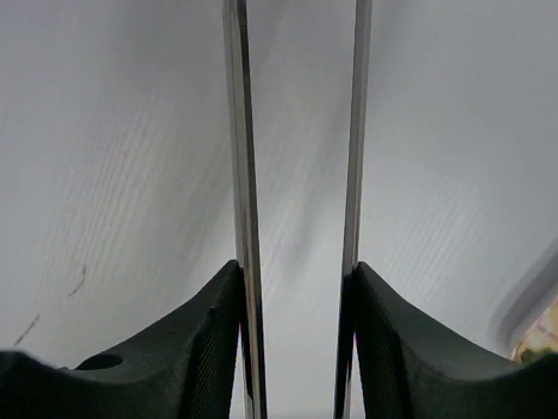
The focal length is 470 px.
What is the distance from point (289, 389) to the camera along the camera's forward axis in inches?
10.22

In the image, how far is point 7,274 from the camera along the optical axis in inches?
9.26

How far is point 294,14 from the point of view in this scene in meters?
0.197

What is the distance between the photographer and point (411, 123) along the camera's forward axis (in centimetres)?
21.2

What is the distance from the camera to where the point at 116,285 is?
23.7 cm

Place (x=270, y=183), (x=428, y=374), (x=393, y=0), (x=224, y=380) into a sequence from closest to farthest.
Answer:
(x=428, y=374)
(x=224, y=380)
(x=393, y=0)
(x=270, y=183)

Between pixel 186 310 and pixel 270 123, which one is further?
pixel 270 123

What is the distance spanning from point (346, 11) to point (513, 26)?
74 mm

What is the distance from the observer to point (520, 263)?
23.5 centimetres

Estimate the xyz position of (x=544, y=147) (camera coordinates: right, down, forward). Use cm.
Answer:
(12.7, -3.0, 21.5)

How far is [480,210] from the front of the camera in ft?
0.740

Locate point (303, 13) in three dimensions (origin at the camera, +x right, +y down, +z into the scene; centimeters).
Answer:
(1.1, -8.2, 19.7)

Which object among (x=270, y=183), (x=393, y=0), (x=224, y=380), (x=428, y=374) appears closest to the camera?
(x=428, y=374)

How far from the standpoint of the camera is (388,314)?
9.9cm

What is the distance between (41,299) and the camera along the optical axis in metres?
0.240

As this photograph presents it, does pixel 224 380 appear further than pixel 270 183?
No

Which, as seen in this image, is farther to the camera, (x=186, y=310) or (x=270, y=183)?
(x=270, y=183)

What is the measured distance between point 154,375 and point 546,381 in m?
0.050

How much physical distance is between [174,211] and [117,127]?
4.5cm

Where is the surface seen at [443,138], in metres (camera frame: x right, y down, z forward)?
(0.077, -0.033, 0.214)

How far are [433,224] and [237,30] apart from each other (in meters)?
0.129

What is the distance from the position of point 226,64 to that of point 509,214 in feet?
0.504

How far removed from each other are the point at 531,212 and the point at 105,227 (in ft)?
0.686
